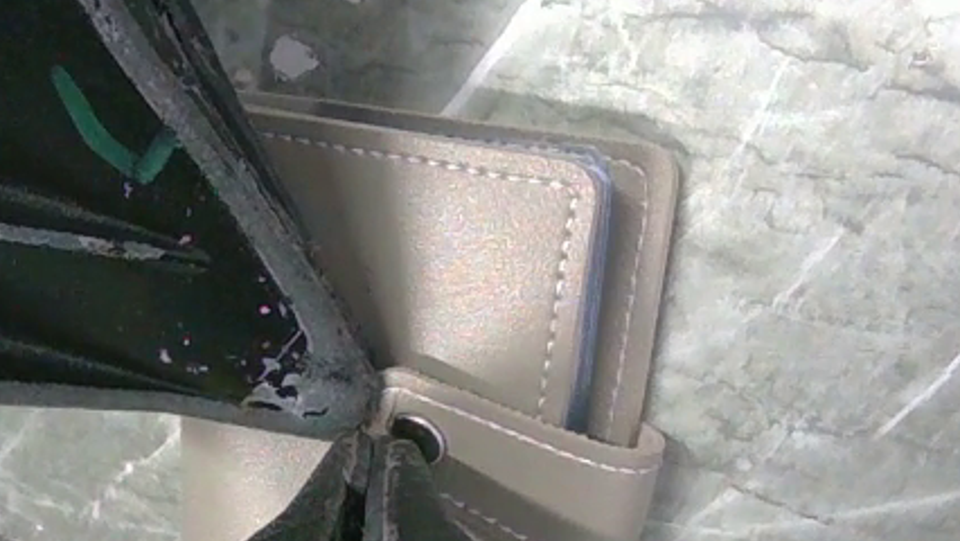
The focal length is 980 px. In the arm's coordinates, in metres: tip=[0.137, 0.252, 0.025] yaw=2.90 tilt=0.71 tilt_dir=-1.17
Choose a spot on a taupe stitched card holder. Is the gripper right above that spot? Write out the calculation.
Taupe stitched card holder: pixel (487, 228)
Going straight down, the gripper lands at: (440, 410)
Offset right in the picture ≈ 0.013 m
Offset up in the picture ≈ 0.035 m
Picture right, in the arm's axes = (cos(yaw), sin(yaw)) = (cos(2.90), sin(2.90)) = (-0.971, 0.239)
Picture up, in the arm's axes = (-sin(yaw), cos(yaw)) = (-0.239, -0.971)
Move = offset right * picture right + offset up * picture up = 0.013 * (-0.971, 0.239) + 0.035 * (-0.239, -0.971) = (-0.021, -0.031) m
Target = tip + move = (0.137, 0.252) + (-0.021, -0.031) = (0.116, 0.221) m
Distance to move = sqrt((-0.021)^2 + (-0.031)^2) = 0.037 m
Lined up (within 0.02 m)? 0.037 >= 0.02, so no
